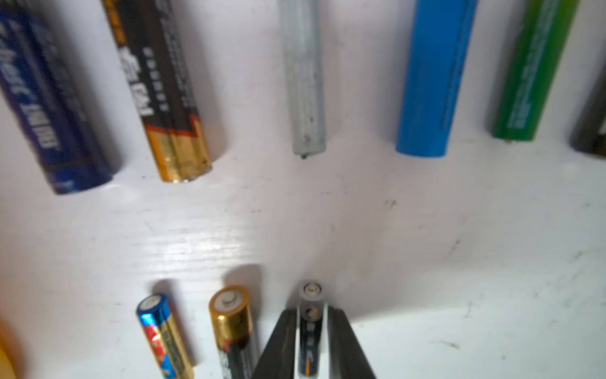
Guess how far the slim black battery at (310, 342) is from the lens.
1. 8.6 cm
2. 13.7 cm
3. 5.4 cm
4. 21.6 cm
1. 8.6 cm
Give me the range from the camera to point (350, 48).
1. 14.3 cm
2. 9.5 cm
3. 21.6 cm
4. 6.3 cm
4. 6.3 cm
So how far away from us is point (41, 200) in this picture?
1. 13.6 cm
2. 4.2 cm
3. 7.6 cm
3. 7.6 cm
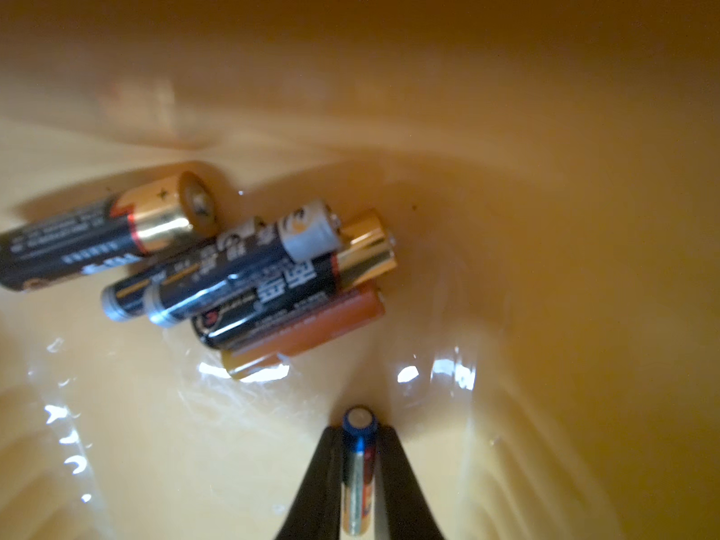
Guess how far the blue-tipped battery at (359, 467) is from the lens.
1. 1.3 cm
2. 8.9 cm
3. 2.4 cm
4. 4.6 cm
2. 8.9 cm
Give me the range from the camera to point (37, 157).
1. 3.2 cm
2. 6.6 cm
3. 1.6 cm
2. 6.6 cm
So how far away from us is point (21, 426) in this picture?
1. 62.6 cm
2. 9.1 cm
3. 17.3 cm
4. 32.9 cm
2. 9.1 cm
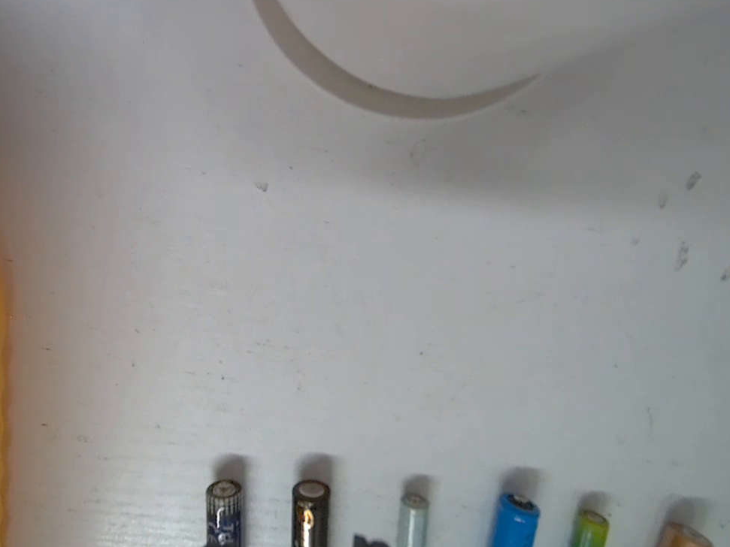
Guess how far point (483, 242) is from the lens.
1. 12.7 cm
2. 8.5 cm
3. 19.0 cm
3. 19.0 cm
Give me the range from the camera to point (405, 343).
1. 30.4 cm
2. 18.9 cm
2. 18.9 cm
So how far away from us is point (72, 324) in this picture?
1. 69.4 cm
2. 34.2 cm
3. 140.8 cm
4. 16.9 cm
4. 16.9 cm
